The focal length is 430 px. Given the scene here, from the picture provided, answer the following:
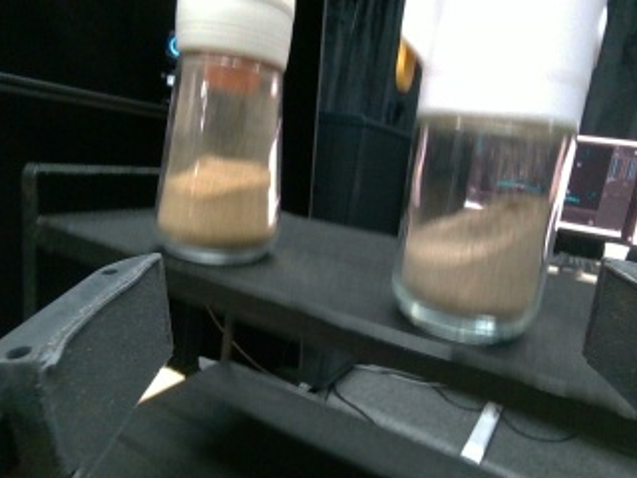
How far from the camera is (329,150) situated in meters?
1.530

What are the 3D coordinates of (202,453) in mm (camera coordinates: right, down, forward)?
(-113, 208, 425)

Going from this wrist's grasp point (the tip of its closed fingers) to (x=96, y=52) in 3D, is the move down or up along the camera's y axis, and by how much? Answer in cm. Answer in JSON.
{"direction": "up", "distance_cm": 44.7}

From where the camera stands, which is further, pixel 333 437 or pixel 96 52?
pixel 96 52

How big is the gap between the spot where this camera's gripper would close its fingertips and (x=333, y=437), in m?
0.413

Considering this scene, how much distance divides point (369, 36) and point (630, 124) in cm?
155.7

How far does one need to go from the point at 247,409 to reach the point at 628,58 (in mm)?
2609

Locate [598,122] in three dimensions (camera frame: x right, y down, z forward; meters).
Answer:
(1.498, -0.624, 2.236)

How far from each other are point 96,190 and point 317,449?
0.907m

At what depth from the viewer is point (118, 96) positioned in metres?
1.107

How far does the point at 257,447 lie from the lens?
1.447 feet

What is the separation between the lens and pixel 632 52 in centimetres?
213.8

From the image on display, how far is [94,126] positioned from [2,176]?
0.238 metres

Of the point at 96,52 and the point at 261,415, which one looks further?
the point at 96,52

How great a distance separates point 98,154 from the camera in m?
1.084

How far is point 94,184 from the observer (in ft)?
3.538

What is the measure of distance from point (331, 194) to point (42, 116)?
0.890 metres

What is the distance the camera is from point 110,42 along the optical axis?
1.067 metres

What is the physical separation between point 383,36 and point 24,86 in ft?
7.330

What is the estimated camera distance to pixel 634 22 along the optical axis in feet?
6.975

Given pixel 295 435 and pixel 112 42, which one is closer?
pixel 295 435

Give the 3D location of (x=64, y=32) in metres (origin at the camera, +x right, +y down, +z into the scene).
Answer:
(-0.557, -0.454, 0.970)

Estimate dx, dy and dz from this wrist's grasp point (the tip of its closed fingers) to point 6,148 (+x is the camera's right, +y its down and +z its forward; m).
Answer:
(-0.642, -0.190, 0.785)

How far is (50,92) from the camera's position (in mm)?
952
